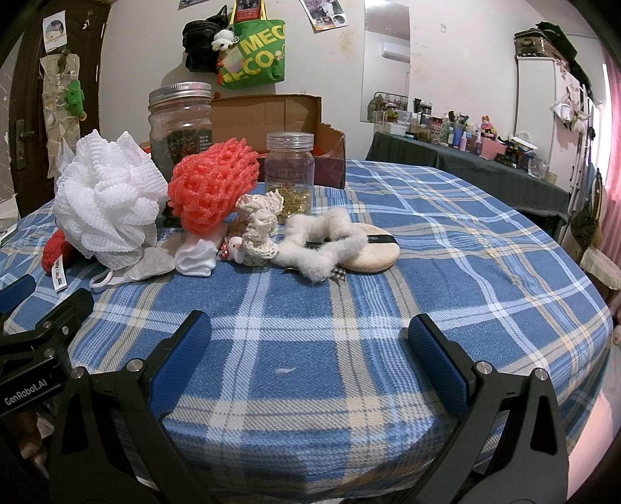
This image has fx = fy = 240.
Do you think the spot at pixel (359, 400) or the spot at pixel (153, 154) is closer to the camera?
The spot at pixel (359, 400).
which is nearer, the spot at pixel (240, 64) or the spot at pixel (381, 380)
The spot at pixel (381, 380).
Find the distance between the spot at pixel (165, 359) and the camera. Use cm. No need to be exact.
6 cm.
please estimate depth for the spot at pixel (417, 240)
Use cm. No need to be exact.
19 cm.
